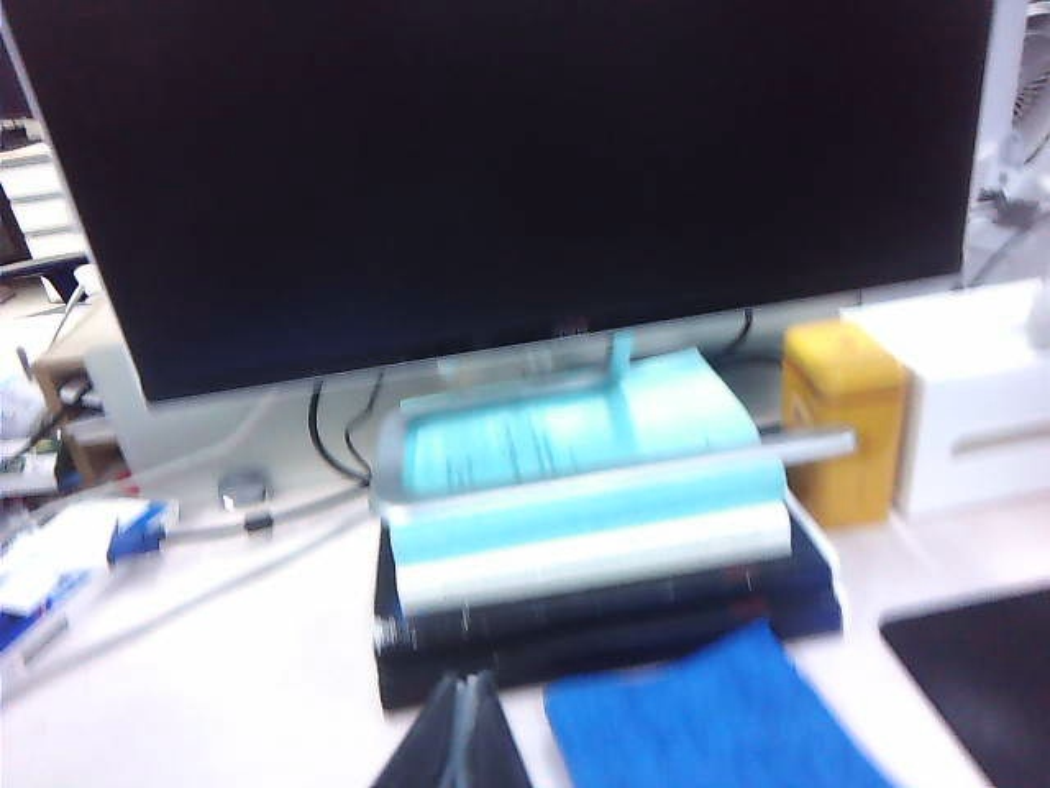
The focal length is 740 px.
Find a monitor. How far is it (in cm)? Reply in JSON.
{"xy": [493, 183], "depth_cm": 43.8}
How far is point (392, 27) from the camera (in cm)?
39.5
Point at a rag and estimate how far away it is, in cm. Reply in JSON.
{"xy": [712, 719], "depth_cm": 42.3}
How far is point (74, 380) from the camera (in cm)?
69.8
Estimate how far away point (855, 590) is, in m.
0.515
